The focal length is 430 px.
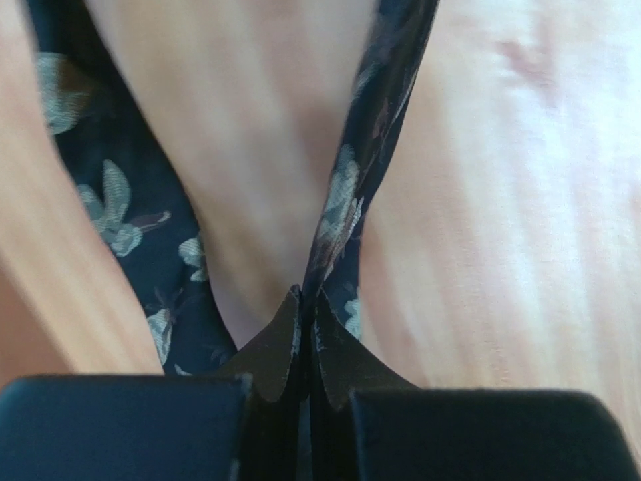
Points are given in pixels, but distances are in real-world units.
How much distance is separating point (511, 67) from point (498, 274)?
63mm

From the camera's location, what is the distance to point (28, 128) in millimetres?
155

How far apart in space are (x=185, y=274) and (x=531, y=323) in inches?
4.92

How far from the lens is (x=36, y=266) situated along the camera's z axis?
18.4 centimetres

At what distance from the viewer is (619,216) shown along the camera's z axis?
12.8cm

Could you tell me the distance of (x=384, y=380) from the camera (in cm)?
7.8

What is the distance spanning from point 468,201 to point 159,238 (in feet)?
0.358

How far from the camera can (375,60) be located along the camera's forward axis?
0.395 ft

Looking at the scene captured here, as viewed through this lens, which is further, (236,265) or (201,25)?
(236,265)

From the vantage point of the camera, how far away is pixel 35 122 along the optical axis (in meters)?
0.153

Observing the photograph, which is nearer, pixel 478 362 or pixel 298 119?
pixel 298 119

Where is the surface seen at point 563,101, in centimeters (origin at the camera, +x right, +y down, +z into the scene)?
(6.6, -3.8, 11.8)

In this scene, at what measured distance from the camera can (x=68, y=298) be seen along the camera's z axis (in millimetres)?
188

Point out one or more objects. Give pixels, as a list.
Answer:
- fabric (348, 190)

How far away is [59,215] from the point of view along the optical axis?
16.9cm

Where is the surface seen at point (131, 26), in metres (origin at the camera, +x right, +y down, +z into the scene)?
(-0.058, -0.066, 0.132)

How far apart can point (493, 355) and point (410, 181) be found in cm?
7.3

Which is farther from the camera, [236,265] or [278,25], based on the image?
[236,265]
